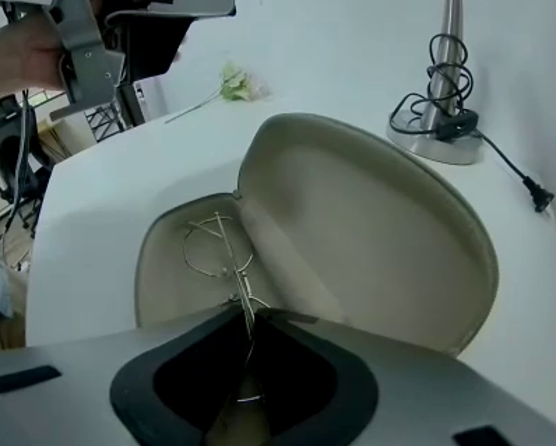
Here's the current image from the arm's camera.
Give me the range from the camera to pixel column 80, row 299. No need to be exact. 14 centimeters
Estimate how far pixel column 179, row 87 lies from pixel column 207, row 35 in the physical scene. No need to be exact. 41 centimeters
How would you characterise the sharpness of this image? The image is somewhat soft, with limited fine detail.
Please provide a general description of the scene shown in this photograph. A gripper in the foreground is positioned over an open case holding a pair of thin-framed glasses on a white table. A metallic stand with a black cord wrapped around it is at the upper right, and a flower lies farther back on the table. Part of a hand and another mechanical device are visible at the upper left.
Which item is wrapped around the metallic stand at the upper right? A black cord with a plug
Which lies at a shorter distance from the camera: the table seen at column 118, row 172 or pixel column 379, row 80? the table seen at column 118, row 172
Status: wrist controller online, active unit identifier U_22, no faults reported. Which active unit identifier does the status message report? U_22
